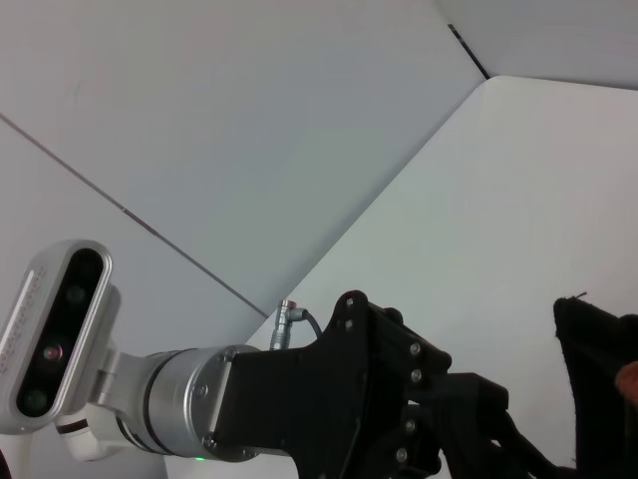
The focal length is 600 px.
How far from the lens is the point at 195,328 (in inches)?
28.86

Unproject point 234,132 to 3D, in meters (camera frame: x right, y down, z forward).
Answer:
(-0.102, -0.121, 0.673)

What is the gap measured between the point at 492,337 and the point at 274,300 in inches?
13.41

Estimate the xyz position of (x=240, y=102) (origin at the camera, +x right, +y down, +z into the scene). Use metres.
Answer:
(-0.094, -0.152, 0.664)

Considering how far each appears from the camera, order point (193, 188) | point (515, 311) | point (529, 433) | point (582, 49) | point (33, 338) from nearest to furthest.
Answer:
point (33, 338) → point (529, 433) → point (515, 311) → point (582, 49) → point (193, 188)

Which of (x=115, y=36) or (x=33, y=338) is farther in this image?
(x=115, y=36)

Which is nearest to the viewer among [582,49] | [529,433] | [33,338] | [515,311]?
[33,338]

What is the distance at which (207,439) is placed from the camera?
261 millimetres

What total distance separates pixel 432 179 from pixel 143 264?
1.122 feet

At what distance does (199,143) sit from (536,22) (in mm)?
367

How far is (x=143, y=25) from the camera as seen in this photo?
602 mm

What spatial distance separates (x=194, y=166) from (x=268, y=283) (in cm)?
17.5

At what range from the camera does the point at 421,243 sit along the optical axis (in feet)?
2.06

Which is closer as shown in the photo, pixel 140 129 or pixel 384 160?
pixel 140 129

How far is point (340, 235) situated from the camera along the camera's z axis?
2.516 feet

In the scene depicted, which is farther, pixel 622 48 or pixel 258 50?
pixel 258 50

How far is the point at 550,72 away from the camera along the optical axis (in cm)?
65.3

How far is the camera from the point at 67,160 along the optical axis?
24.26 inches

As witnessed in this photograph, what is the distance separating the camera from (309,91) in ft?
2.27

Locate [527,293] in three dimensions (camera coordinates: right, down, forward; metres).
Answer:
(0.163, 0.043, 0.489)

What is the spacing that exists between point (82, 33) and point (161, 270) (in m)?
0.26

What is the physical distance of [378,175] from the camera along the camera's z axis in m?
0.76

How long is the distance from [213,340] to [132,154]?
0.25 m
